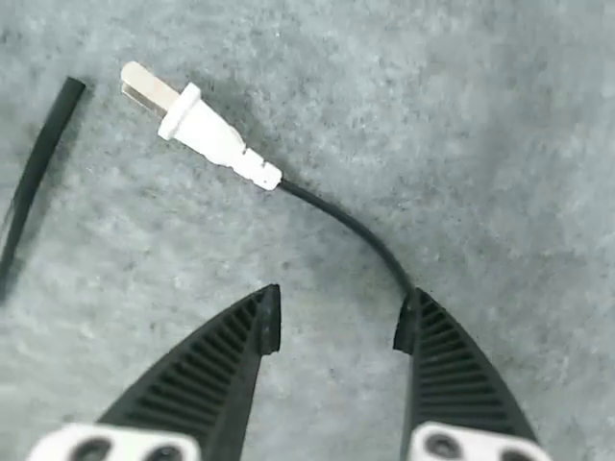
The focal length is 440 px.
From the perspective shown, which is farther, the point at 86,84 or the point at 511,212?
the point at 511,212

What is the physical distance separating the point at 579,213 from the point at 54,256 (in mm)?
198

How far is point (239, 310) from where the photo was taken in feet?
0.379

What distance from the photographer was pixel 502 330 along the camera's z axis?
6.87 inches

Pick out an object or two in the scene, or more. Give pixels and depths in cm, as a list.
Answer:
- white two-prong plug (203, 125): 14.2 cm

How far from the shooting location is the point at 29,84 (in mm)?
143

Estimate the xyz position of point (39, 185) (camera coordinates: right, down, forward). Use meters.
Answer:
(-0.088, -0.014, 0.147)

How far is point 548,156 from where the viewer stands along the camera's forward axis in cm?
17.1

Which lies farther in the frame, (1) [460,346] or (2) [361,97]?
(2) [361,97]

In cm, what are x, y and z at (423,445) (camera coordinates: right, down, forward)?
(2.0, 3.7, 7.4)

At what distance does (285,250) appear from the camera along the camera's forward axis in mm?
159

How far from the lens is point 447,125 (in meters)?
0.164

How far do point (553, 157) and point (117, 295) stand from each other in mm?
171

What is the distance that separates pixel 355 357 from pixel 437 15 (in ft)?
0.429

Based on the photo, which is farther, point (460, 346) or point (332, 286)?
point (332, 286)

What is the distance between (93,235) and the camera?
0.151 metres

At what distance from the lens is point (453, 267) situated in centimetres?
16.9
